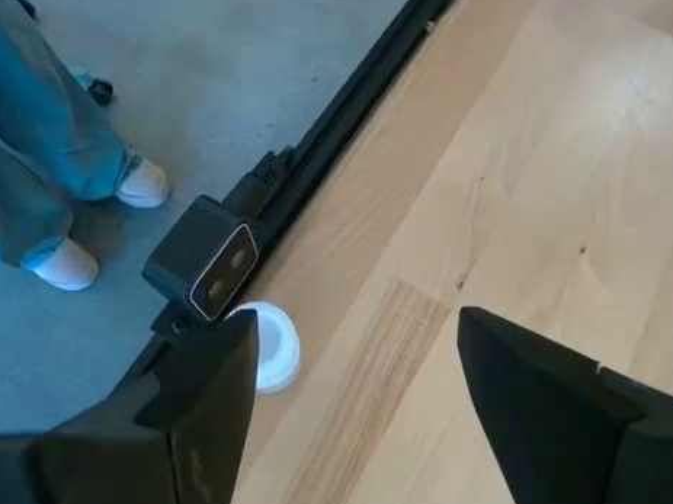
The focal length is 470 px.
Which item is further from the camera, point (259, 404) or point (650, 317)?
point (650, 317)

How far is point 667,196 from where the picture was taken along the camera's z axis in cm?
28.9

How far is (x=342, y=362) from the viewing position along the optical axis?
24.6cm

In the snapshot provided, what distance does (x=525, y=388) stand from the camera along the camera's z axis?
0.270ft

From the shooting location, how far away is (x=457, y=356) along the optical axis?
24.9 centimetres

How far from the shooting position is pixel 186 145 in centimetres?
69.7

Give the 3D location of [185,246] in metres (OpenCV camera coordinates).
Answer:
(-0.066, -0.003, 0.204)

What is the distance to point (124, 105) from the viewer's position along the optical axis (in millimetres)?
723

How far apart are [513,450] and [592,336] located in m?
0.198

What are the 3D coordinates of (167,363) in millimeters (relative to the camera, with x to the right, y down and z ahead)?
(-27, 18, 74)

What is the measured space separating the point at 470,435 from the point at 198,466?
0.655 ft

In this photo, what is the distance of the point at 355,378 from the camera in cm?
24.3

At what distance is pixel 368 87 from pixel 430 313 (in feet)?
0.495

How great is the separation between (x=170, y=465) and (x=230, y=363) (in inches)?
0.89

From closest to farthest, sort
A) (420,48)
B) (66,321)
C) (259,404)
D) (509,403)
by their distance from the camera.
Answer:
(509,403), (259,404), (420,48), (66,321)

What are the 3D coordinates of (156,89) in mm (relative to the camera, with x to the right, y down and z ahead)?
(-287, -259, 734)

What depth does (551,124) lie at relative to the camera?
304 mm

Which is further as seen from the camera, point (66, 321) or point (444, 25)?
point (66, 321)

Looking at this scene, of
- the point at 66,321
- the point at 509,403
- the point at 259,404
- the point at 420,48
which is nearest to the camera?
the point at 509,403

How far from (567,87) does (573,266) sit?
0.127 metres

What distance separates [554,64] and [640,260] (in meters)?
0.144

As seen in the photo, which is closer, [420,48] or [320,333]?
[320,333]

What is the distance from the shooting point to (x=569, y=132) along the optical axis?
302mm
